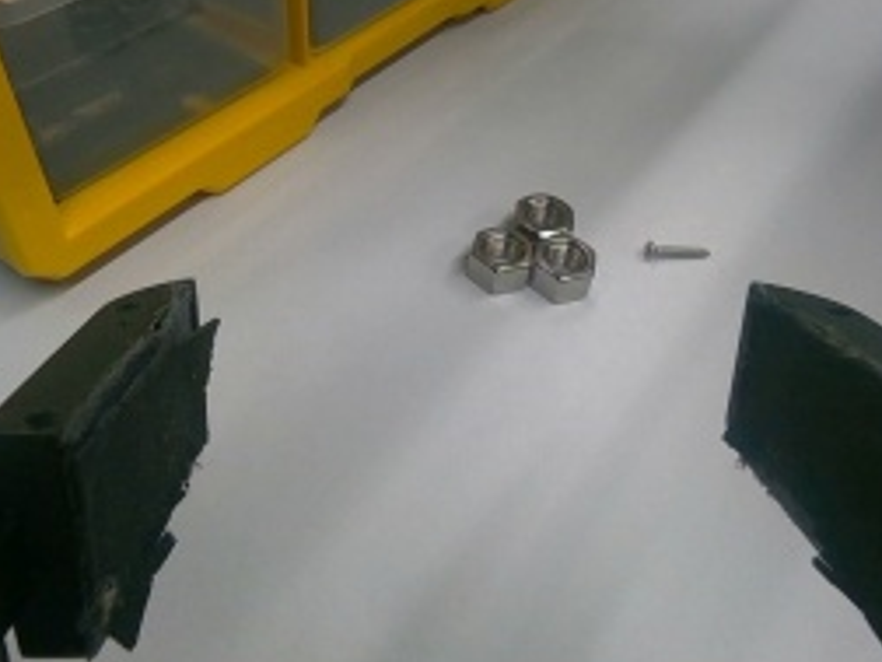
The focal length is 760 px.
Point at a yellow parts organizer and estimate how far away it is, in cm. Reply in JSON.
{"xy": [117, 15], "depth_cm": 22.9}
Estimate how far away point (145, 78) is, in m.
0.25
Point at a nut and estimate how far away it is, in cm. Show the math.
Location: (565, 253)
Edge pixels: (561, 236), (561, 302)
Size in pixels = 302 - 236 = 66 px
True size ~ 2.3 cm
Depth = focal length * true size / size in pixels = 760 * 2.3 / 66 = 26.5 cm
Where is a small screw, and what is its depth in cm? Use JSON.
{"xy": [656, 253], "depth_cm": 27.8}
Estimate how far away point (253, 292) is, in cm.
25.7
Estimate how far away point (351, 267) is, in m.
0.27
